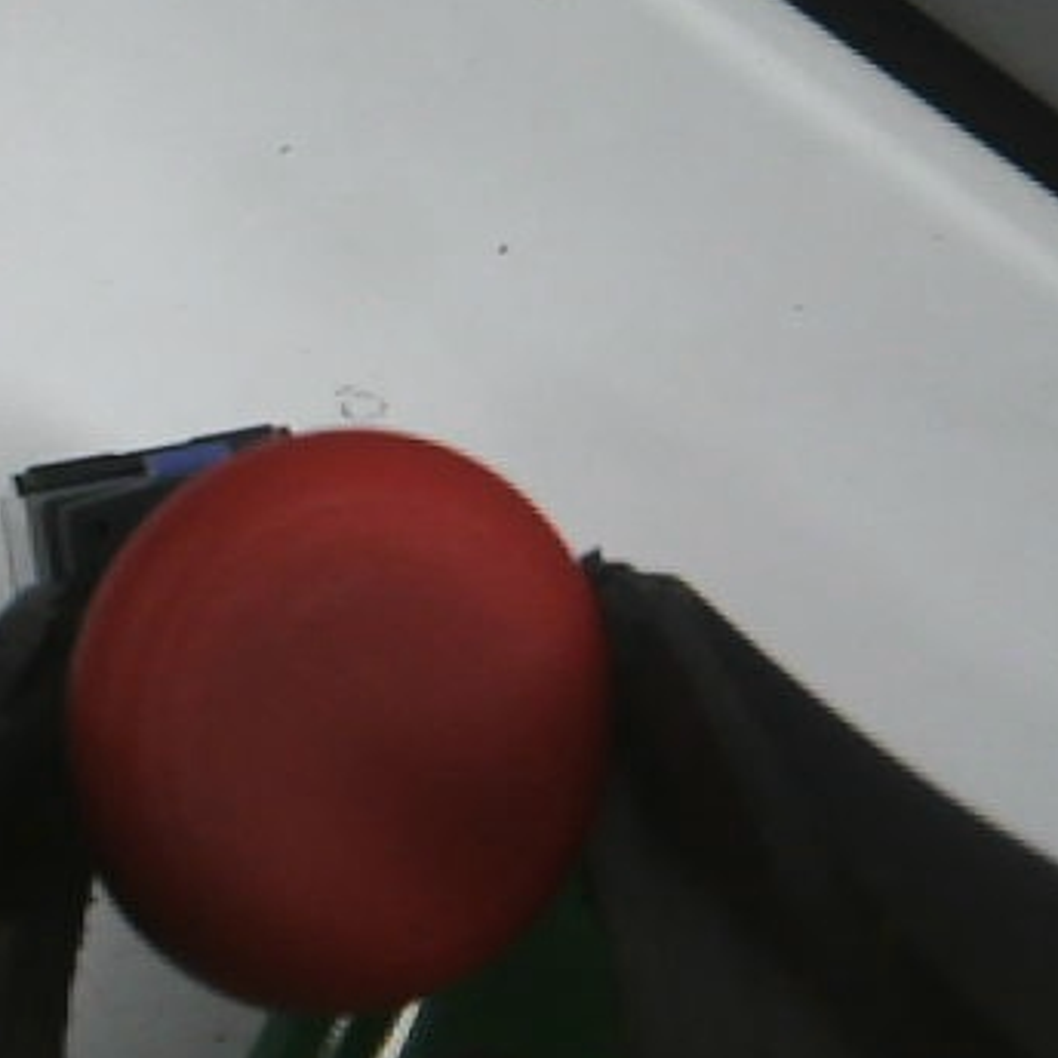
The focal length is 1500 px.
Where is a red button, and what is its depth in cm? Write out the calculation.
Pixel: (339, 693)
Endpoints: (339, 435), (339, 1010)
Apparent size = 1010 − 435 = 575 px
Physical size ≈ 3.9 cm
Depth = focal length × physical size ÷ apparent size = 1500 × 3.9 ÷ 575 = 10.2 cm
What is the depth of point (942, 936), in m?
0.07
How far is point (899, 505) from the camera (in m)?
0.29
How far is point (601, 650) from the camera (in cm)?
11.2
